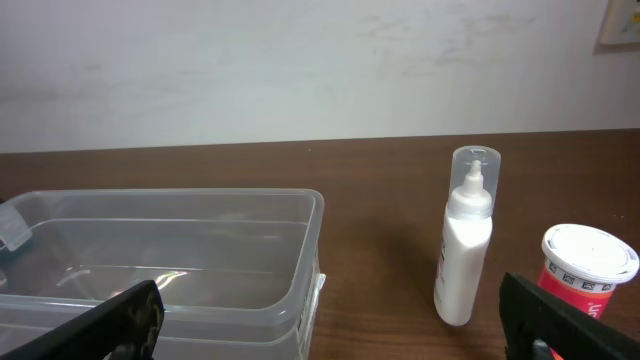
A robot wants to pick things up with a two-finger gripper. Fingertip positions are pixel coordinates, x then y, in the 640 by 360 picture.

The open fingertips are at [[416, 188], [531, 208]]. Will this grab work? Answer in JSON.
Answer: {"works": true}

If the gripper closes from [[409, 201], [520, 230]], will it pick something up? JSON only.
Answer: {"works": false, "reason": "slips"}

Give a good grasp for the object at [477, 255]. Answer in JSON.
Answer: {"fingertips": [[417, 195], [528, 213]]}

